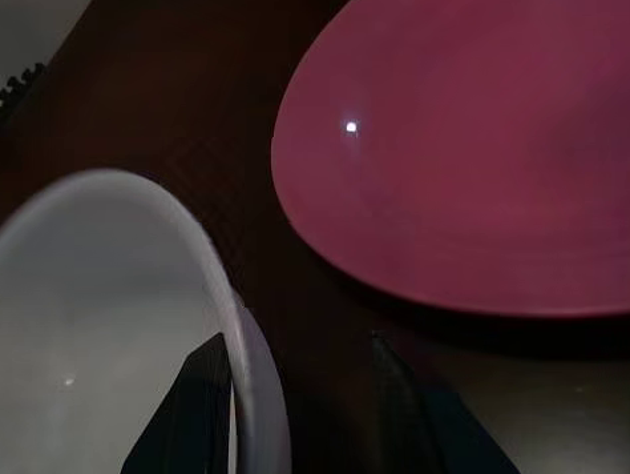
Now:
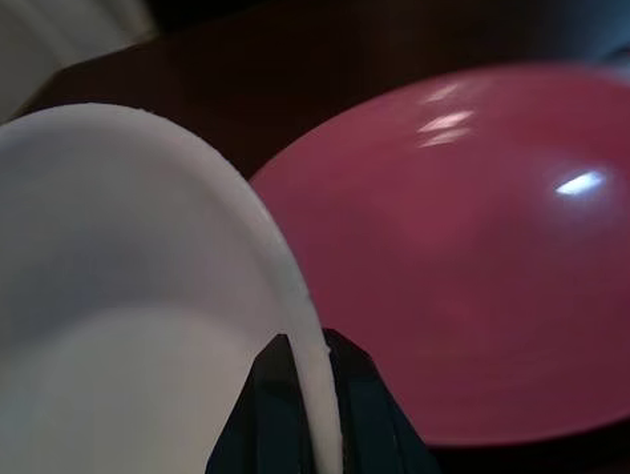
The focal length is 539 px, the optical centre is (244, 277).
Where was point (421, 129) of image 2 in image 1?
out of view
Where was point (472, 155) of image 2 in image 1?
out of view
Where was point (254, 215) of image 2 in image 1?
moved
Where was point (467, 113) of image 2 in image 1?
out of view
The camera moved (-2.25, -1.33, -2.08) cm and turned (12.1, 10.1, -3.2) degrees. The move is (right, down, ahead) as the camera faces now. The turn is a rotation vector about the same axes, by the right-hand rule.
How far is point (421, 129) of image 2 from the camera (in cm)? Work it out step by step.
Same point in image 1: out of view, so can't triangulate
Estimated depth ≈ 27.5 cm
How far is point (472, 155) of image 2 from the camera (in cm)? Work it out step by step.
Same point in image 1: out of view, so can't triangulate
Estimated depth ≈ 24.8 cm
